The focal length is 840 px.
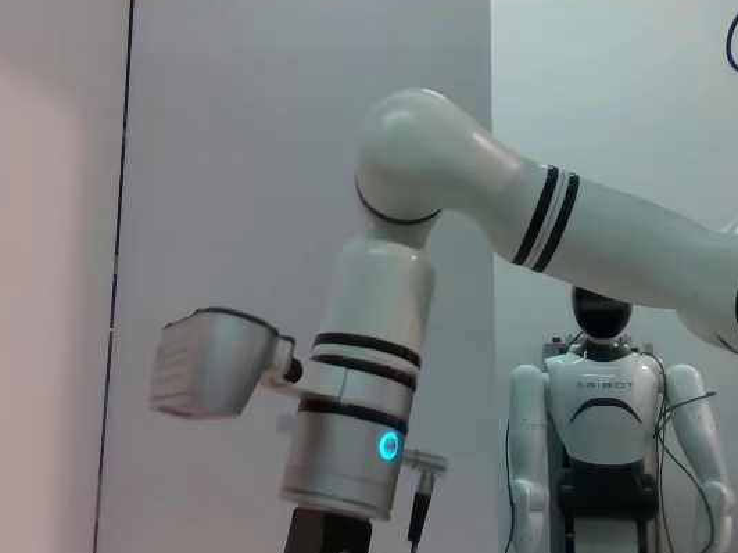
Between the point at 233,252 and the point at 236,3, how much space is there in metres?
0.294

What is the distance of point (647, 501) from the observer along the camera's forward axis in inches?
91.01

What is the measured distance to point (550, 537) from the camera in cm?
256.0

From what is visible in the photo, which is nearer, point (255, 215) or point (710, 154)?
point (255, 215)

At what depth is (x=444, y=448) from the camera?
0.825 m

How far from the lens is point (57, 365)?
2.738 ft

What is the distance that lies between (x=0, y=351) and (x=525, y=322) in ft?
7.355

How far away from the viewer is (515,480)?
233.8 cm

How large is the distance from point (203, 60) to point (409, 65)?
24.0 cm

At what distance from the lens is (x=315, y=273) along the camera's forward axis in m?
0.888

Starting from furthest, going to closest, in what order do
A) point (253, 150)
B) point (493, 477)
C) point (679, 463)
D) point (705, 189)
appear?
1. point (705, 189)
2. point (679, 463)
3. point (253, 150)
4. point (493, 477)

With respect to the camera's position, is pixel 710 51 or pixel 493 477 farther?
pixel 710 51

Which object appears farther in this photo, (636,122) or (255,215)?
(636,122)

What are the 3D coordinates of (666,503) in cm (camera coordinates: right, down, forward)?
(84.1, 64.4, 240.0)

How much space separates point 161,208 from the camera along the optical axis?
37.03 inches

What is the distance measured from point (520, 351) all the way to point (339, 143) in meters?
2.026

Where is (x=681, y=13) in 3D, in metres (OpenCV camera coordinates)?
(1.064, -0.898, 2.892)

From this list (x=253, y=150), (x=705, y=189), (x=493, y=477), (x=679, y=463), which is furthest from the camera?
(x=705, y=189)

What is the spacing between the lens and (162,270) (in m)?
0.924

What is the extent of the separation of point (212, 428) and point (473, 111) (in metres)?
0.428

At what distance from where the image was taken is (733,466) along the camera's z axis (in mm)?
2701

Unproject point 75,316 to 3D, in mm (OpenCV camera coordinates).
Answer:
(-298, 41, 867)

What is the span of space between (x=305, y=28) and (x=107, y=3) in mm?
226
